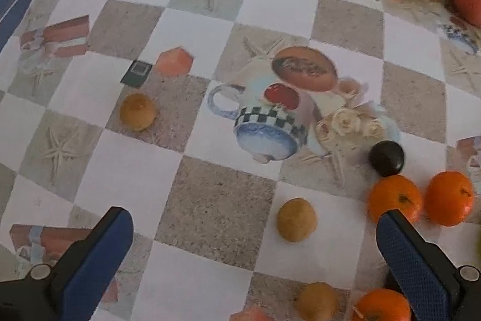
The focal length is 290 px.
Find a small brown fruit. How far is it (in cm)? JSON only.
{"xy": [295, 219], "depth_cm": 16.3}
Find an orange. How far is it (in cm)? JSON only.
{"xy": [450, 197], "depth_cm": 16.1}
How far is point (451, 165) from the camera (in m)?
0.200
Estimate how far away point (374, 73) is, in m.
0.229
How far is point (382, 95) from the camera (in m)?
0.222
